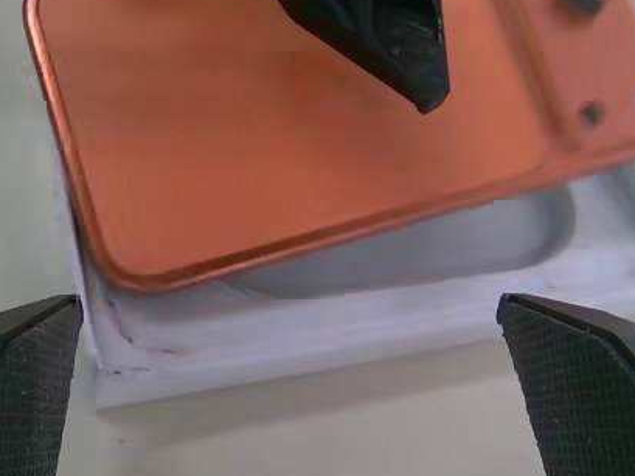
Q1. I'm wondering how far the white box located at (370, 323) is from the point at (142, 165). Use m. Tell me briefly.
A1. Best guess: 0.072 m.

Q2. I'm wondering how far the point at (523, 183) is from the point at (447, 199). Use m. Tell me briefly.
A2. Best guess: 0.025 m.

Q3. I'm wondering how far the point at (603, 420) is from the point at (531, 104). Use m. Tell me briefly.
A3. Best guess: 0.105 m.

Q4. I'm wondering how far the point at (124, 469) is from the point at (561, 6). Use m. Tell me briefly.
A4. Best guess: 0.158 m.

